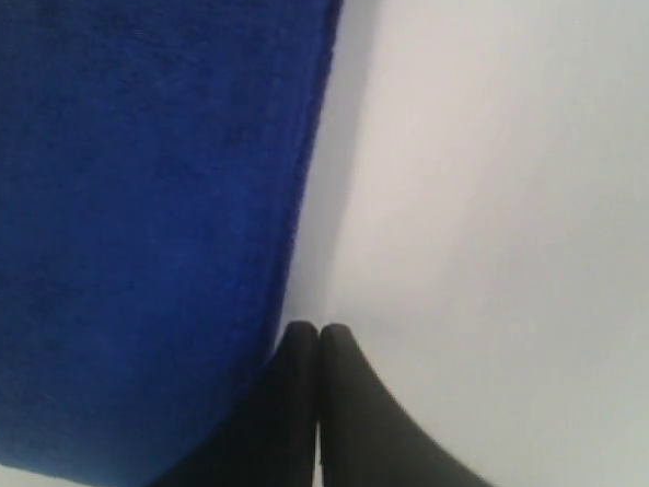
Q1. Could you estimate how far the cloth at (134,200) is from the camera?
A1. 4.8 in

Q2. How far back from the lens is the spot at pixel (239,11)?
A2. 4.4 in

Q3. What distance separates the spot at pixel (372,387) from the camera?
A3. 3.5 in

Q4. Which one is deeper in the image, the spot at pixel (1,478) or the spot at pixel (230,149)?
A4. the spot at pixel (1,478)

Q5. How far does the spot at pixel (427,153) lie from the point of view of this shot?
A5. 5.2 in

Q6. At what distance from the camera does the spot at pixel (264,82) appear?
A6. 4.6 in

Q7. From the camera's point of view, is the spot at pixel (505,43) more than 7 in away? Reply YES or NO.
A7. NO

